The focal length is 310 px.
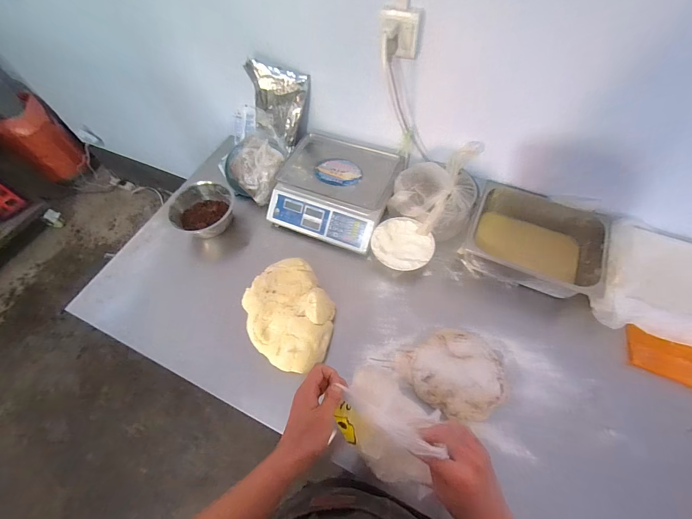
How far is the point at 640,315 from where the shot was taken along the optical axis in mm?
695

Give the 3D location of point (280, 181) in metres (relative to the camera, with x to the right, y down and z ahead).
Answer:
(-0.199, -0.238, 0.960)

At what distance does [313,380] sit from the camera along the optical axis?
1.548 feet

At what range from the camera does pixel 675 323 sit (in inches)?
25.90

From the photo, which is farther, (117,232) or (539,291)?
(117,232)

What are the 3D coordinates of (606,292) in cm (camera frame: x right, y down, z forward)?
(60.7, 7.8, 73.0)

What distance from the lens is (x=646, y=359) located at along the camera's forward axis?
2.405 feet

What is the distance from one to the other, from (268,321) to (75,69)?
5.830 ft

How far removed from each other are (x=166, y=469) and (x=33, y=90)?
216.0 cm

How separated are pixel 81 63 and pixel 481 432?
2213 mm

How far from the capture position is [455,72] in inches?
32.96

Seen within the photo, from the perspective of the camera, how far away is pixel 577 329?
0.771 m

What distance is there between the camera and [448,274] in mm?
878

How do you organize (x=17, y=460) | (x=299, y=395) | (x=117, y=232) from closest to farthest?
(x=299, y=395)
(x=17, y=460)
(x=117, y=232)

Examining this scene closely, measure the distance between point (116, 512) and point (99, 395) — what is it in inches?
21.43

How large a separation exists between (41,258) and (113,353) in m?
0.993

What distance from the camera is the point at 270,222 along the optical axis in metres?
1.015

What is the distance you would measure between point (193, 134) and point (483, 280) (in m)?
1.842

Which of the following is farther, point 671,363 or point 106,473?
point 106,473

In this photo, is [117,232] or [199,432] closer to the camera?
[199,432]

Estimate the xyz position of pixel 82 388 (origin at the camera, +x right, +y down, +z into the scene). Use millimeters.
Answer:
(-1343, 656, 1596)

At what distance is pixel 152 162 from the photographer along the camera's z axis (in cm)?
200.0

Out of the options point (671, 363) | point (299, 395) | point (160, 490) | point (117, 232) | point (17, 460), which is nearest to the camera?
point (299, 395)
